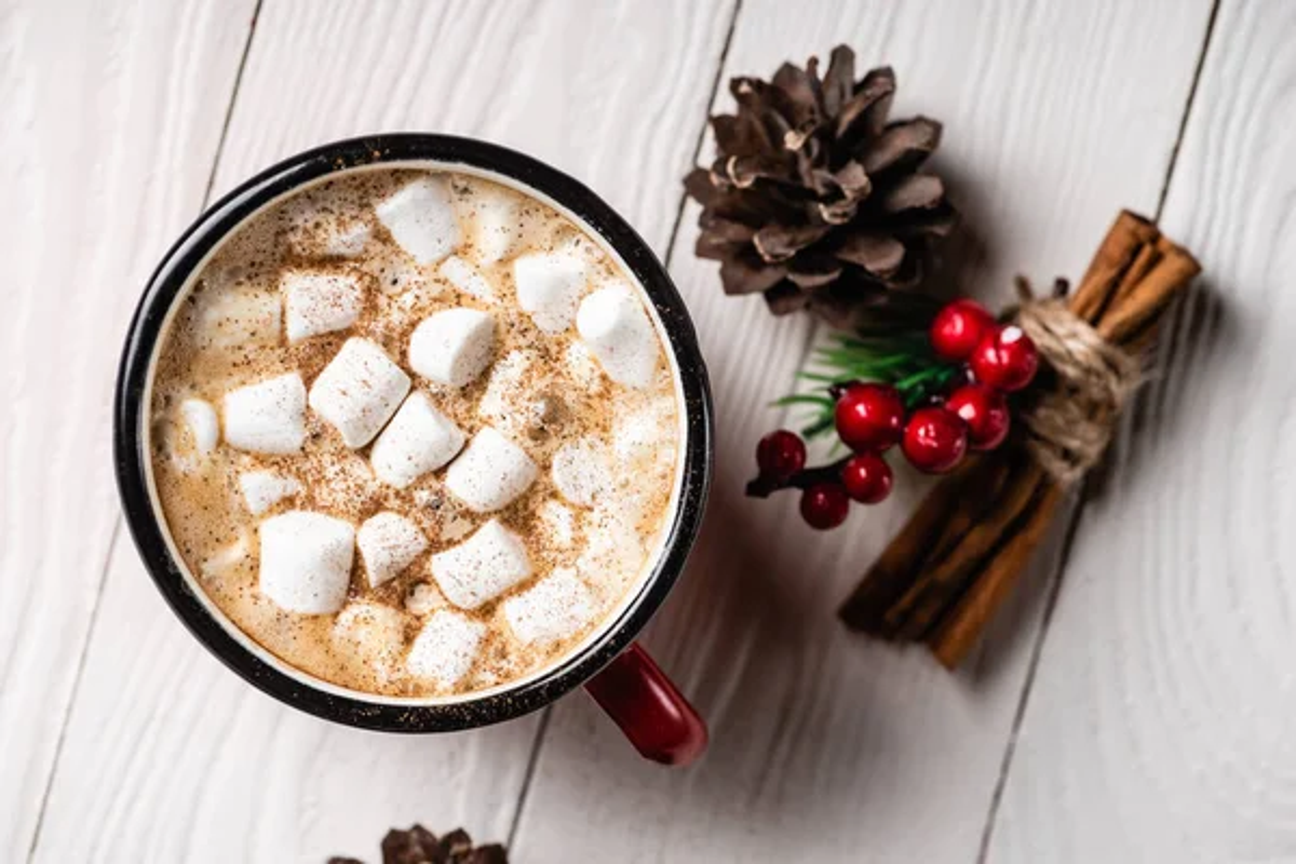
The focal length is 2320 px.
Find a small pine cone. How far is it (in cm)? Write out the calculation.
Pixel: (824, 197)
Edge pixels: (757, 78), (888, 325)
Apparent size = sqrt((888 - 757)^2 + (325 - 78)^2) = 280 px
True size ≈ 4.4 cm
Depth = focal length * true size / apparent size = 2320 * 4.4 / 280 = 36.5 cm
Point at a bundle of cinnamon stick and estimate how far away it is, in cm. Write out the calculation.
Pixel: (1018, 471)
Edge pixels: (901, 640), (1169, 243)
Apparent size = sqrt((1169 - 901)^2 + (640 - 243)^2) = 479 px
True size ≈ 7.9 cm
Depth = focal length * true size / apparent size = 2320 * 7.9 / 479 = 38.3 cm
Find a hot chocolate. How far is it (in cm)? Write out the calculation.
Pixel: (413, 433)
Edge pixels: (201, 268), (625, 597)
Apparent size = sqrt((625 - 201)^2 + (597 - 268)^2) = 537 px
True size ≈ 7.9 cm
Depth = focal length * true size / apparent size = 2320 * 7.9 / 537 = 34.1 cm
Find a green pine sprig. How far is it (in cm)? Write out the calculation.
Pixel: (875, 368)
Edge pixels: (776, 402), (955, 366)
Apparent size = sqrt((955 - 776)^2 + (402 - 366)^2) = 183 px
True size ≈ 3.0 cm
Depth = focal length * true size / apparent size = 2320 * 3.0 / 183 = 38.0 cm
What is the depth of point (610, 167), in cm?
38.8
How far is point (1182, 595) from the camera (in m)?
0.389
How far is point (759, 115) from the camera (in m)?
0.367
